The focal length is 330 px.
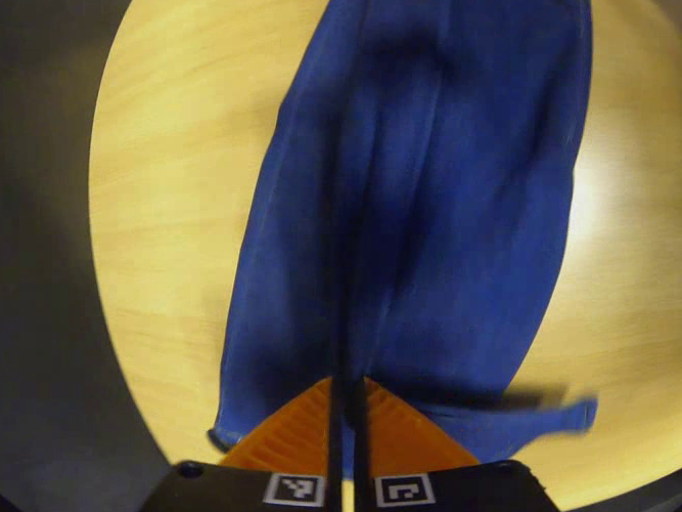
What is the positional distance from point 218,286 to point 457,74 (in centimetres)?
19.3

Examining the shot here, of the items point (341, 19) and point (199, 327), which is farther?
point (199, 327)

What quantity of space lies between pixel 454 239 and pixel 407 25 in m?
0.131

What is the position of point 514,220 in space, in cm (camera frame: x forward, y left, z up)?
(13.4, -8.0, 1.8)

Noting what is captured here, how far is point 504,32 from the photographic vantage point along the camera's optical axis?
0.117 metres

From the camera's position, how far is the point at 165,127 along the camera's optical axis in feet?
0.614

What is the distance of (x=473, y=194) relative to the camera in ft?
0.454

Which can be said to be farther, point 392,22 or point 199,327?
point 199,327

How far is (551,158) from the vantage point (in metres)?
0.126

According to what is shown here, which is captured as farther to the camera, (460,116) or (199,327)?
(199,327)

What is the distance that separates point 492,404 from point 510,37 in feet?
0.749

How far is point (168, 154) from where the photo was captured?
0.189 metres

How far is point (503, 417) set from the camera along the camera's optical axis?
140 millimetres

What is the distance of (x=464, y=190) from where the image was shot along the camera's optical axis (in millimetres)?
139

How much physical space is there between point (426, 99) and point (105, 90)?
267mm

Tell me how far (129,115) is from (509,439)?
1.180 ft

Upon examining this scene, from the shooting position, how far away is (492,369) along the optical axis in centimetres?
14.9

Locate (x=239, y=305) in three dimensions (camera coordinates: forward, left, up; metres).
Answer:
(0.179, 0.058, -0.032)

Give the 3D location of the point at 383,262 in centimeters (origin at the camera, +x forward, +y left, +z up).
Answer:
(15.3, -2.0, -0.4)

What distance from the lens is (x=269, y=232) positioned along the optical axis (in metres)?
0.170

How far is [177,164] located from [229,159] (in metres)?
0.042
